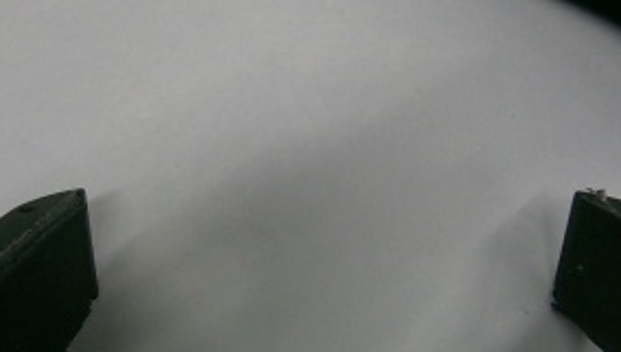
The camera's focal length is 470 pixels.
[request] I want to know how far the spot at pixel 259,114 is from the spot at pixel 123,261. Report lengths in m. Roughly is fine.
[reply] Roughly 0.05 meters.
[request] For the log: distance between the spot at pixel 71,160 and the spot at pixel 261,130 in m? Roughly is fine.
[reply] The distance is about 0.05 meters.
[request] distance camera the spot at pixel 412,309
Report lengths in m. Roughly is fine.
[reply] The depth is 0.11 meters.
[request] Measure how far the spot at pixel 57,169 and the spot at pixel 125,278 are from each other. Report lengths in m. Roughly is fine.
[reply] That's roughly 0.04 meters.
[request] Give me the range from the camera to the spot at pixel 71,160. Report lengths in m. Roughly is fine.
[reply] 0.11 meters or so.
